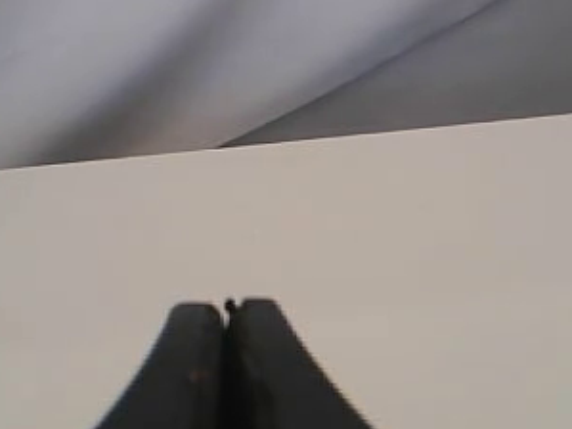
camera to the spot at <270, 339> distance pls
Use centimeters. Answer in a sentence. The spot at <270, 339> lies at roughly 10.5 cm from the camera.
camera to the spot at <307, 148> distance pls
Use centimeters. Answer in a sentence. The spot at <307, 148> lies at roughly 69.3 cm from the camera.
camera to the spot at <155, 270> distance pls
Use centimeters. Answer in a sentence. The spot at <155, 270> lies at roughly 55.6 cm from the camera.
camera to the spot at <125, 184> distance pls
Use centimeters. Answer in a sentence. The spot at <125, 184> lies at roughly 67.0 cm from the camera.
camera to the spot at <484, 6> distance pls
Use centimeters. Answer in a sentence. The spot at <484, 6> lies at roughly 95.3 cm from the camera.
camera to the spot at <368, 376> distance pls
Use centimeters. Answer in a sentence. The spot at <368, 376> lies at roughly 45.2 cm from the camera.
